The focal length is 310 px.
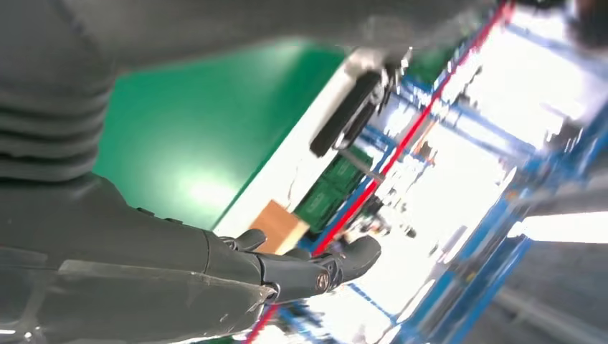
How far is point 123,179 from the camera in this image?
450mm

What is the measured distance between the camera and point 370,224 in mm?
4101
